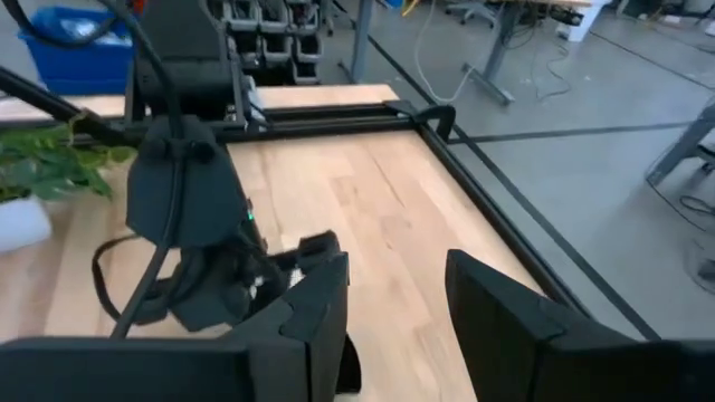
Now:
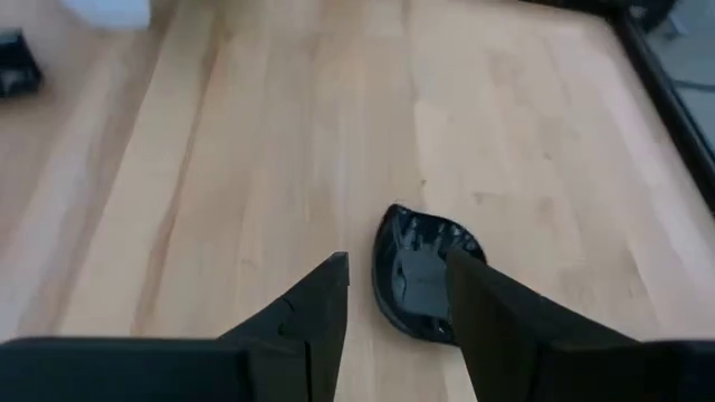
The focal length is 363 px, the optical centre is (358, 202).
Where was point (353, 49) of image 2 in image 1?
hidden
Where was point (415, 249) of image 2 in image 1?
hidden
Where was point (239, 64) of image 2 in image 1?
[135, 240]
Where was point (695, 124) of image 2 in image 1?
[487, 196]
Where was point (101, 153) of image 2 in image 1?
hidden
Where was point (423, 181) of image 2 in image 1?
hidden
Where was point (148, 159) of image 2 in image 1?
hidden
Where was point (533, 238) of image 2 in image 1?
[388, 313]
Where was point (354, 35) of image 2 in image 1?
hidden
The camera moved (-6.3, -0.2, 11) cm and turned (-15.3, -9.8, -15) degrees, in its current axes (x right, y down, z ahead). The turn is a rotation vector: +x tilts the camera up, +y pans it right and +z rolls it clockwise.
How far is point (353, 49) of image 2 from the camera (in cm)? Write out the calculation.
Match in image 1: hidden, so can't triangulate
Depth ~ 37.0 cm
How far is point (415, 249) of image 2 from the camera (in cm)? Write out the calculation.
Match in image 1: hidden, so can't triangulate
Depth ~ 24.3 cm
